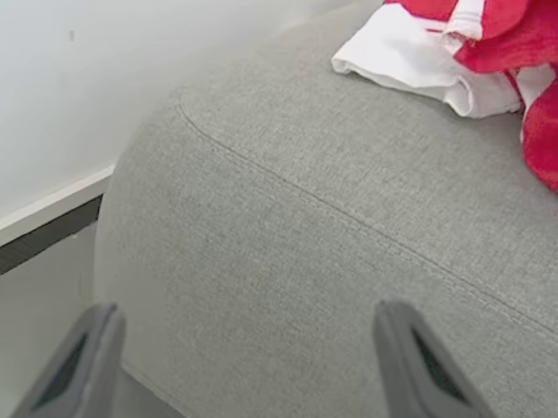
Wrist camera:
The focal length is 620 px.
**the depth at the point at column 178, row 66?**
80.4 centimeters

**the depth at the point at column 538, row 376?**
32.6 centimeters

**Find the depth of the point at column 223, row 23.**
83.8 centimeters

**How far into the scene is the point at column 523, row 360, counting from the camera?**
33.0 centimeters

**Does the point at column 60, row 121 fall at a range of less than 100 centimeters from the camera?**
yes

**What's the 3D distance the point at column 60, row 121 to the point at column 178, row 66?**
19.5 centimeters

